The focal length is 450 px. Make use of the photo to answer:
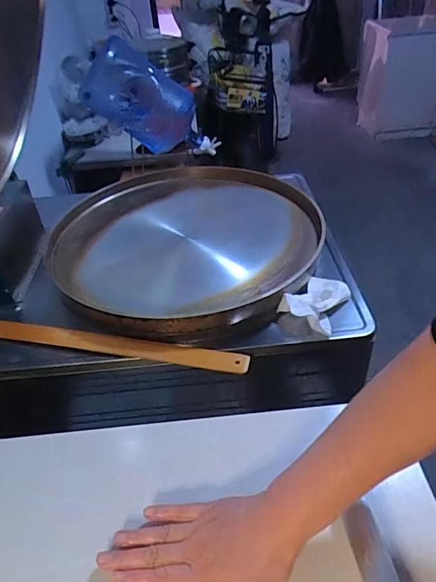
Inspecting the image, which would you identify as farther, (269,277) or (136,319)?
(269,277)

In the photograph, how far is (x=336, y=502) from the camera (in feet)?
1.214

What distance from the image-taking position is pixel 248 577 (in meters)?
0.378

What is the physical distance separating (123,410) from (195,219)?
433mm

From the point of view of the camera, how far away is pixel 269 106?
2.373 m

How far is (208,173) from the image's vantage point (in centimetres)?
114.6

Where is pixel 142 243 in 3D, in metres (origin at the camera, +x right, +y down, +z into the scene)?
(-0.161, -0.102, 0.970)

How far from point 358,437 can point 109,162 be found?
1.687m

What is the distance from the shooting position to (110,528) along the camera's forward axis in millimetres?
459

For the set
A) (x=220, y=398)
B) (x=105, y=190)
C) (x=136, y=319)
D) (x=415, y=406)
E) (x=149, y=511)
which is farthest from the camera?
(x=105, y=190)

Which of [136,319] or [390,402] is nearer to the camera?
[390,402]

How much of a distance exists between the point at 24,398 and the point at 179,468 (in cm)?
41.1

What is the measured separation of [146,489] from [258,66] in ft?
6.884

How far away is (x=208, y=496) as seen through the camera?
481 mm

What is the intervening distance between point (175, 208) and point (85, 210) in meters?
0.199

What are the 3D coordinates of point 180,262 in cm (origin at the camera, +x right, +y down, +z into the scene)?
(-7.8, -6.0, 93.9)

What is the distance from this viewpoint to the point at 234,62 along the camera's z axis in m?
2.196

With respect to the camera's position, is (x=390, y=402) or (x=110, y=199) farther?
(x=110, y=199)

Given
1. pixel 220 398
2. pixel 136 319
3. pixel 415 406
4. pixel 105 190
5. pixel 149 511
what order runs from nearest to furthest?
pixel 415 406, pixel 149 511, pixel 136 319, pixel 220 398, pixel 105 190

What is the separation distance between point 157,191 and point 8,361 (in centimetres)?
54.4

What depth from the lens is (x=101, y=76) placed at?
145.8 centimetres

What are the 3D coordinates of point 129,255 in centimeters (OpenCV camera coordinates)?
(-18.4, -7.5, 94.4)

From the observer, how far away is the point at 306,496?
380 mm
